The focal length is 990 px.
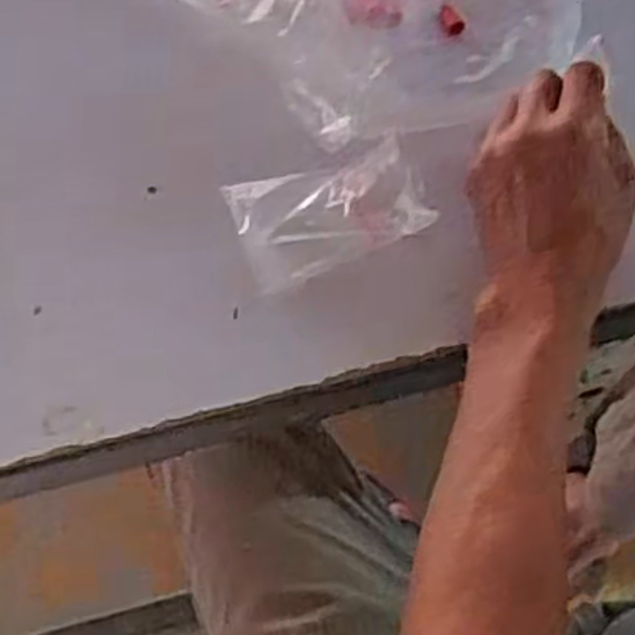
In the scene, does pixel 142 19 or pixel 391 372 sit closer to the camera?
pixel 391 372

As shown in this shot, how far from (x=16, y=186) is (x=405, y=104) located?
236mm

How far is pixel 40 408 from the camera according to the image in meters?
0.508

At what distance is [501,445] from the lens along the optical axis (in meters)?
0.472

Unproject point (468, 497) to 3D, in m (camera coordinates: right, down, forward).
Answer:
(0.069, 0.082, 0.457)

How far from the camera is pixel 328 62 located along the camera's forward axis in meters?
0.591

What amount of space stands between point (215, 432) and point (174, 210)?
134 millimetres

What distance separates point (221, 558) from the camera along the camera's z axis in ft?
1.989

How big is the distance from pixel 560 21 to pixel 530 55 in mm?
31

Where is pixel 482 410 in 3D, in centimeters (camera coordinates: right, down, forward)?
(8.0, 4.5, 48.7)

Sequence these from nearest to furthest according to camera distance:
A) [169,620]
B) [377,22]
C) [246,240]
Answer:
[246,240], [377,22], [169,620]

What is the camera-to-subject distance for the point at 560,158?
20.09 inches

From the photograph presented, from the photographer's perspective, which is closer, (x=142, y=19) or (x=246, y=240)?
(x=246, y=240)

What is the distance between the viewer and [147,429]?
0.504 m

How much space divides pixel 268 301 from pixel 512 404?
0.146 meters

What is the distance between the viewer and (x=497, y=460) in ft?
1.526

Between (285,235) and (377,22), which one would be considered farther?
(377,22)

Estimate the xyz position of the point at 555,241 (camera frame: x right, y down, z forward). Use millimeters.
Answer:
(122, -39, 514)

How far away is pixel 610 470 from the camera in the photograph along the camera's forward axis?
0.977 m

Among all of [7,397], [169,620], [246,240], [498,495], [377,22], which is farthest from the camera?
[169,620]

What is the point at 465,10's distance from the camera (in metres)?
0.667

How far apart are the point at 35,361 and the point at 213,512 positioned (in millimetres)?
164

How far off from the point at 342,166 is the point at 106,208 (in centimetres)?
13.9
